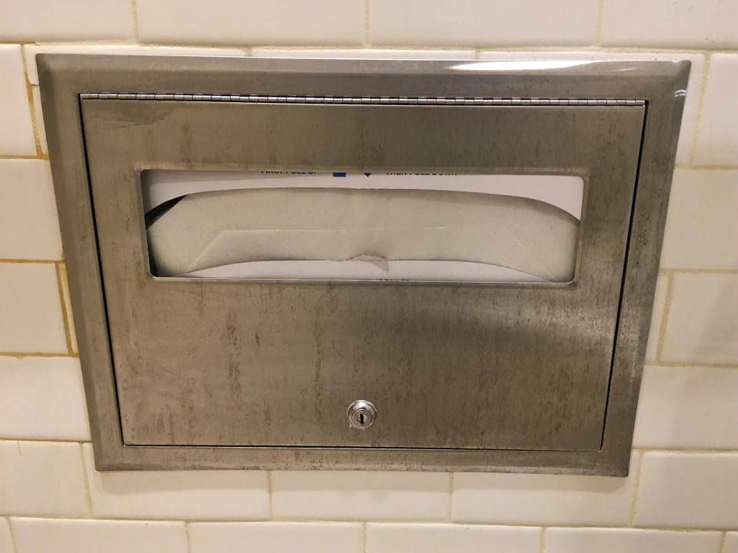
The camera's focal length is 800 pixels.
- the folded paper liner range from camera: 58.9 centimetres
